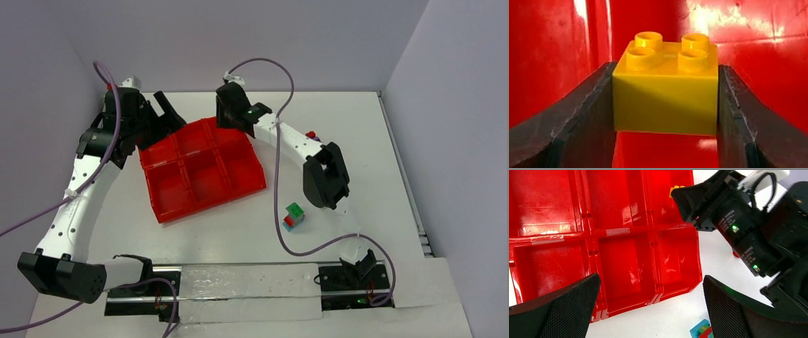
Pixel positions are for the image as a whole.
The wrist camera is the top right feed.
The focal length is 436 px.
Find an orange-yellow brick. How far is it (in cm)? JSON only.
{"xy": [665, 94], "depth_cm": 12.5}
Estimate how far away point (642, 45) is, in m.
0.139
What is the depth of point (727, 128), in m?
0.105
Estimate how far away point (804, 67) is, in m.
0.252
